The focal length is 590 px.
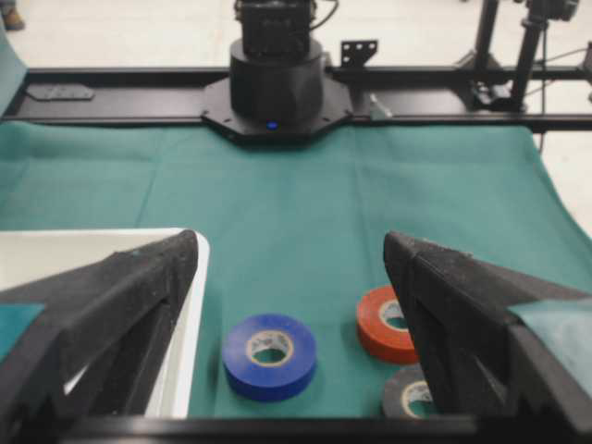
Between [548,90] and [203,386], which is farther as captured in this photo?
[548,90]

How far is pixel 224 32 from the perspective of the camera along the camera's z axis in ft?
11.46

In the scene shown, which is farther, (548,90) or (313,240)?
(548,90)

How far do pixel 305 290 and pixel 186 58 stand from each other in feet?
9.22

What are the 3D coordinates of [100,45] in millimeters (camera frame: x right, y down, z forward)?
(-1055, -966, 3307)

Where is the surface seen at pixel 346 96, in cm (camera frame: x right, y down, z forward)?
(8.5, -17.5, 85.4)

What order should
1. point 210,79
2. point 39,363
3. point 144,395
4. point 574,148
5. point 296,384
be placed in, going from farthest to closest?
point 574,148 → point 210,79 → point 296,384 → point 144,395 → point 39,363

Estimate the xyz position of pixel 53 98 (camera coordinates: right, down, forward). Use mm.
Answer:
(-356, -181, 892)

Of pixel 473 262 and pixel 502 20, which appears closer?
pixel 473 262

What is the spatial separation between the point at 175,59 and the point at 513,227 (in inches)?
109.12

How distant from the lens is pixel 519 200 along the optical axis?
681 millimetres

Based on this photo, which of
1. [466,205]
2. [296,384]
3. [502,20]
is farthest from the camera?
[502,20]

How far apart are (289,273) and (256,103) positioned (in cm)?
29.6

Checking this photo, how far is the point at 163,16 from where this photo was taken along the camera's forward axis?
12.254 feet

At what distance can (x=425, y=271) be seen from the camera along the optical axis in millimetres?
137

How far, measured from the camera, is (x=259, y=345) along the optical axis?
491 millimetres

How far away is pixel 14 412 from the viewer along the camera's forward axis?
8.7 centimetres

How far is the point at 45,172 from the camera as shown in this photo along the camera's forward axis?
0.72 metres

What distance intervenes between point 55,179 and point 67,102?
0.22 metres

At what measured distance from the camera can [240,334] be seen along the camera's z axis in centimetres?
48.8

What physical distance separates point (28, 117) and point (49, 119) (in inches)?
1.44

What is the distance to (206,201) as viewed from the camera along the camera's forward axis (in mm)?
675

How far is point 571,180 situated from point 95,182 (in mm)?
1902
